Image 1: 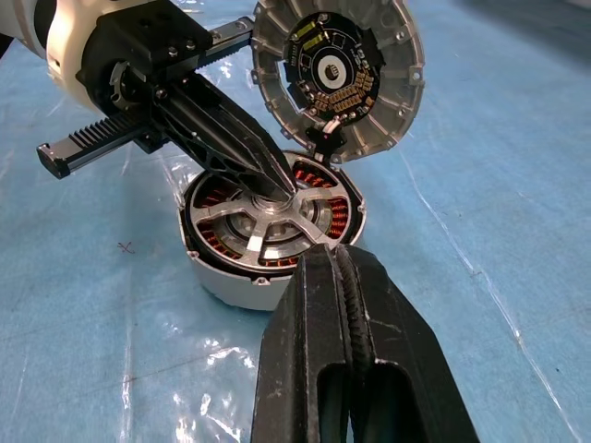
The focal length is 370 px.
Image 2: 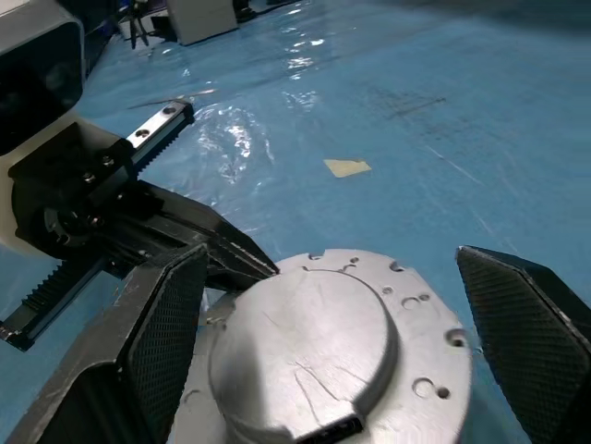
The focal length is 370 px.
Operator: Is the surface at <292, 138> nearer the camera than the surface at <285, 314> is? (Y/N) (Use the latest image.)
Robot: N
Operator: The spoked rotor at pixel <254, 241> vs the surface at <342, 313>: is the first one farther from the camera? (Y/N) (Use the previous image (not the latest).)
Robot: Y
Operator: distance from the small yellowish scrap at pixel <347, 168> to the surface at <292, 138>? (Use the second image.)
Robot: 7.5 centimeters
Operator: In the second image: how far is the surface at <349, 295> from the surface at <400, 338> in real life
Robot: 1.9 centimeters
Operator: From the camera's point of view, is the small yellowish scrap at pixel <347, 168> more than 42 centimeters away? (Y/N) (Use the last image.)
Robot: N
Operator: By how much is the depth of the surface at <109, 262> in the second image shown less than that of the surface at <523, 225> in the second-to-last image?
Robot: 7.0 centimeters
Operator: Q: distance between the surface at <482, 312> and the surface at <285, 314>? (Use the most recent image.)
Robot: 5.3 centimeters
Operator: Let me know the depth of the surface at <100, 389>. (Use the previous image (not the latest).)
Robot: 16.1 centimeters
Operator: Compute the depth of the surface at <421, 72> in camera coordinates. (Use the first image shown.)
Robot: 15.2 centimeters
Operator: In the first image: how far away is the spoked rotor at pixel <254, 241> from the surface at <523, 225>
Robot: 16.8 centimeters
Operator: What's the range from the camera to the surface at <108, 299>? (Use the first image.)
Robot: 19.1 centimeters
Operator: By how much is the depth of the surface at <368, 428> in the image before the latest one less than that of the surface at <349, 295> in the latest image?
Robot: 4.7 centimeters
